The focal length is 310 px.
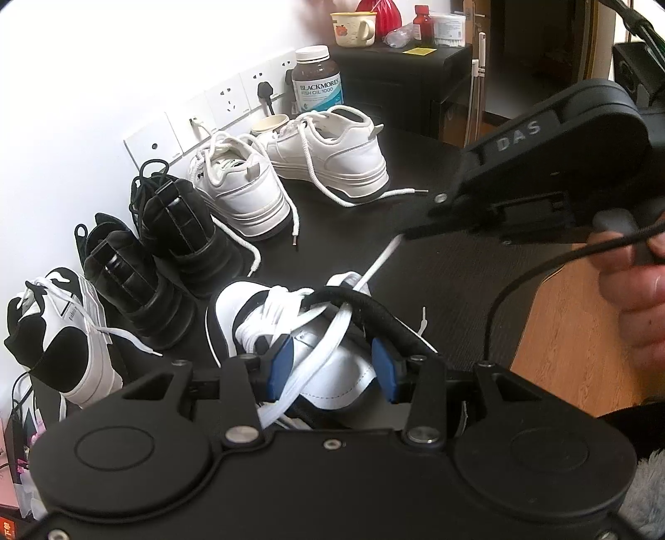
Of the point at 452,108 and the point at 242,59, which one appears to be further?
the point at 452,108

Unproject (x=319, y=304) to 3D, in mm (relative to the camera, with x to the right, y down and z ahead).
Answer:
(-8, 20, 183)

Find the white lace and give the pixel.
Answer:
(380, 260)

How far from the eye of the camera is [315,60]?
0.522 metres

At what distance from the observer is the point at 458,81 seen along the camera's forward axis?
576mm

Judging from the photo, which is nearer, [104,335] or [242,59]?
[104,335]

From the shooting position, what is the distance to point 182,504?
0.038 m

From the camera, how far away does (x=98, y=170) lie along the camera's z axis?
1.244 ft

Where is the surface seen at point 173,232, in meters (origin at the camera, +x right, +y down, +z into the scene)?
(-0.176, -0.041, 0.309)

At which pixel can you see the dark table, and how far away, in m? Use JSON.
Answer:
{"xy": [341, 233], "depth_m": 0.412}

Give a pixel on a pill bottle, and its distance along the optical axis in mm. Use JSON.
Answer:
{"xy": [318, 83], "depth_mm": 546}

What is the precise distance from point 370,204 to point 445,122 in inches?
13.04

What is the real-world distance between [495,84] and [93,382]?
3.172 metres

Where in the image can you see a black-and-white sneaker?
(249,308)

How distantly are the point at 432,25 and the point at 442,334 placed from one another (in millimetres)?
641

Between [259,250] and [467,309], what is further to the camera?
[259,250]

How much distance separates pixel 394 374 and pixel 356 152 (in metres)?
0.345

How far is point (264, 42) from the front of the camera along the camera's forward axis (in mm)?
517

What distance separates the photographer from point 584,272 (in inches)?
43.88

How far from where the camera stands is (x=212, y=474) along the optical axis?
0.046m

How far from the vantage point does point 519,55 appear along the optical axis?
202.8 cm
